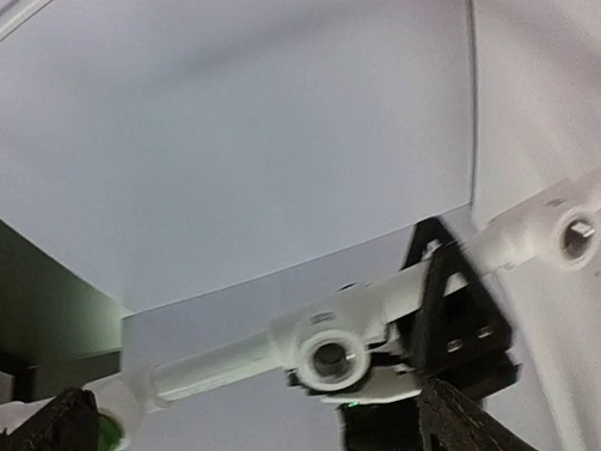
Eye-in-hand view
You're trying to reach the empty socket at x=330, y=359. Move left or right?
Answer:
Confirmed: right.
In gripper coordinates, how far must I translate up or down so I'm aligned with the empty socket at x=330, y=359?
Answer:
Move 0.091 m down.
